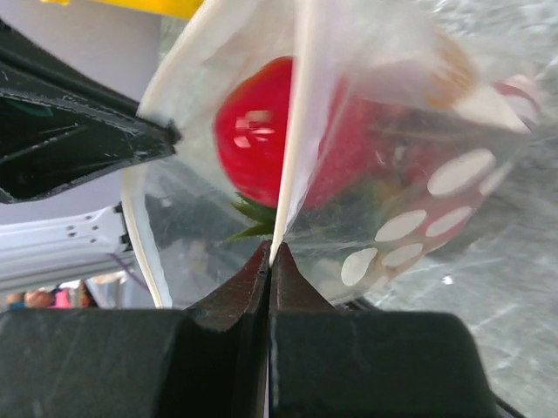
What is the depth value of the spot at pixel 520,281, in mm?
286 mm
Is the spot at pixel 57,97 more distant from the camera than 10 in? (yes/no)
no
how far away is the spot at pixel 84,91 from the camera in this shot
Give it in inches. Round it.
5 in
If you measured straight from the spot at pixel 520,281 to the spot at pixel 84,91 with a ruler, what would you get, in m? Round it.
0.34 m
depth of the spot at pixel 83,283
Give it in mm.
1236 mm
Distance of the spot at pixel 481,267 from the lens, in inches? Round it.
12 in
